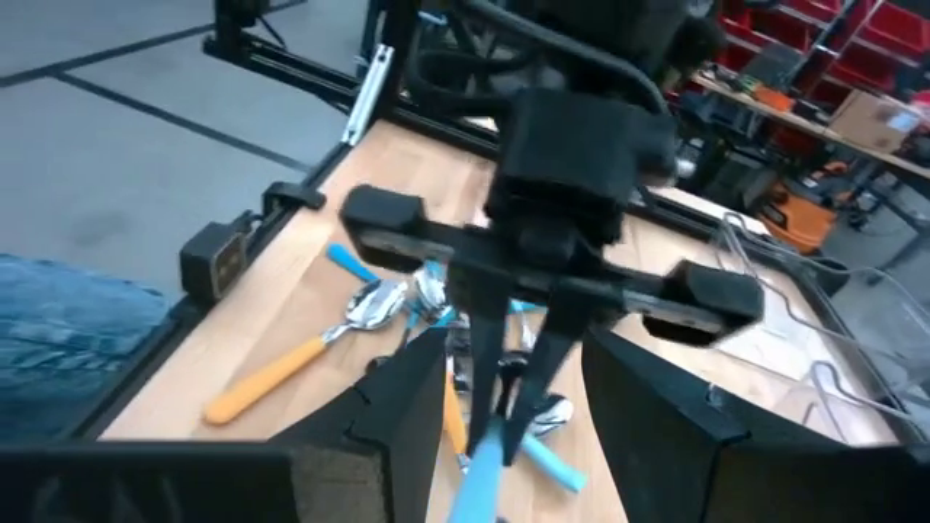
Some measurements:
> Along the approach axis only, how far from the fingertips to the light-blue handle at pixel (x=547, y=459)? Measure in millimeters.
181 mm
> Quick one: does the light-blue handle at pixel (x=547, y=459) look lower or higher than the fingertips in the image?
lower
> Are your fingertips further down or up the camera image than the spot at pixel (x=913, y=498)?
up
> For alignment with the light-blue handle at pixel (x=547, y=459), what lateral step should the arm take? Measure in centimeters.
right 4.9 cm
